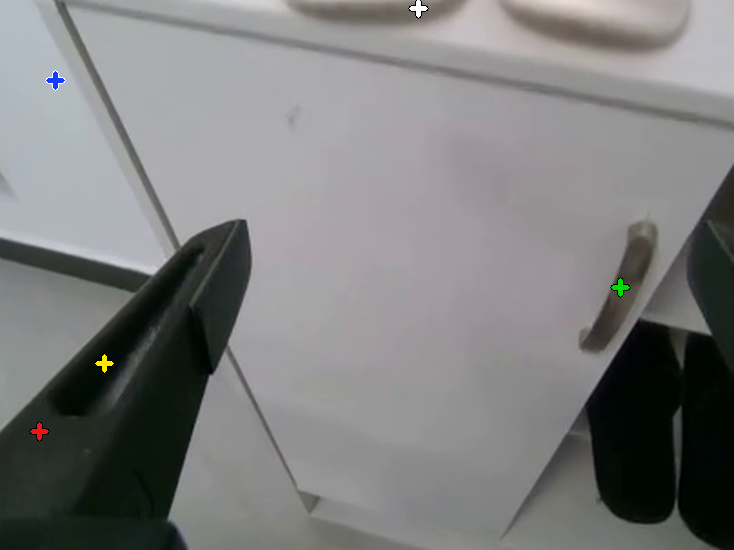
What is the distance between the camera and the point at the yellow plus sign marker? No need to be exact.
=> Maybe 91 millimeters.
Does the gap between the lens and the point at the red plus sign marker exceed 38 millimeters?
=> Yes
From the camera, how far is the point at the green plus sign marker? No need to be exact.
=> Estimated at 276 millimeters.
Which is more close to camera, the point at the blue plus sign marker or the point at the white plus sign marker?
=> That's the point at the white plus sign marker.
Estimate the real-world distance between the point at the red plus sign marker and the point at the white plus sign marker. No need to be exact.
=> Approximately 191 millimeters.
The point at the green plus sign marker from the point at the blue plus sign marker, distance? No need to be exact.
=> I get 747 millimeters.
